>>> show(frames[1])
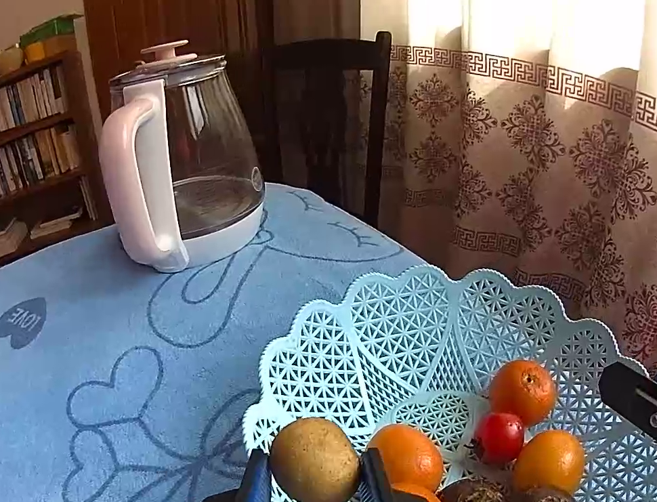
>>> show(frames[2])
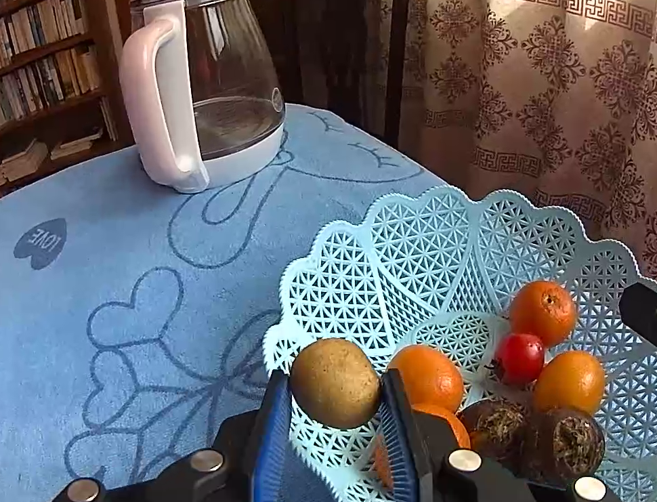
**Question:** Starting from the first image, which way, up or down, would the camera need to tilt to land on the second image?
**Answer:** Down.

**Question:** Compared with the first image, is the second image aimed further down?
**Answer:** Yes.

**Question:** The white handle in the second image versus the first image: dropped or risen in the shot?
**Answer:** Risen.

